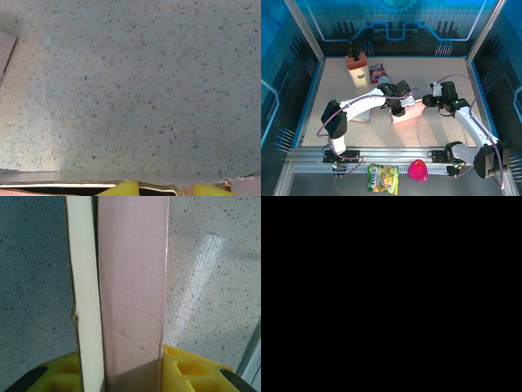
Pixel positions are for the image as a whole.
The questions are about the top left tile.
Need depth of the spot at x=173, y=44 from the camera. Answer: 27.7cm
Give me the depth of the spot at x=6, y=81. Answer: 39.4cm
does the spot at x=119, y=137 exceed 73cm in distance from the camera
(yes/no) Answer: no
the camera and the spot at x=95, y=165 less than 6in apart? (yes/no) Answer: no
